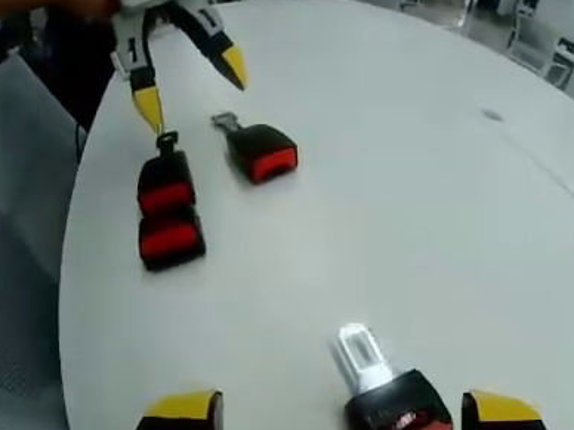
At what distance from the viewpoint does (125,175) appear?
332 millimetres

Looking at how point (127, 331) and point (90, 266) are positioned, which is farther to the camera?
point (90, 266)

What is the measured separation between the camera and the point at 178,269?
0.766 feet

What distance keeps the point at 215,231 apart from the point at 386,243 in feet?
0.47

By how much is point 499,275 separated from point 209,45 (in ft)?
1.09

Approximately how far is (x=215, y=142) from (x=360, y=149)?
168mm

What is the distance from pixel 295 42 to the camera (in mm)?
696

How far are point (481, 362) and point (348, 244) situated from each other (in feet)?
0.45

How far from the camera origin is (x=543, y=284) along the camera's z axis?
0.675ft

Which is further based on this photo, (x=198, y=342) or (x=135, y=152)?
(x=135, y=152)

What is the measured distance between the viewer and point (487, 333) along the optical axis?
18.1 cm

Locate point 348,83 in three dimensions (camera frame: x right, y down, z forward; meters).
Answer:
(0.094, -0.223, 0.488)

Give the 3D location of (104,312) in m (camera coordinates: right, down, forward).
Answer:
(-0.146, 0.069, 0.208)

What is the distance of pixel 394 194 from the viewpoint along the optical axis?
0.29 meters

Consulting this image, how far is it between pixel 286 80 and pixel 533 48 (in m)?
2.88

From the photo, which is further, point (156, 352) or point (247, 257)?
point (247, 257)

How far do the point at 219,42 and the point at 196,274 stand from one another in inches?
8.25

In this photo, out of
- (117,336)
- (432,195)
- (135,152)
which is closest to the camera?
(117,336)

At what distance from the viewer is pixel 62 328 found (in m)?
0.20

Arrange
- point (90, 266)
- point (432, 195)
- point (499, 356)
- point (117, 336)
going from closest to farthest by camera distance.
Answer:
1. point (499, 356)
2. point (117, 336)
3. point (90, 266)
4. point (432, 195)

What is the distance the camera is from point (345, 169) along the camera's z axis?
315mm

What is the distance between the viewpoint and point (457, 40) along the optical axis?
2.767 feet

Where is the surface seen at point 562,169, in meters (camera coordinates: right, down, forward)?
(0.414, -0.093, 0.344)
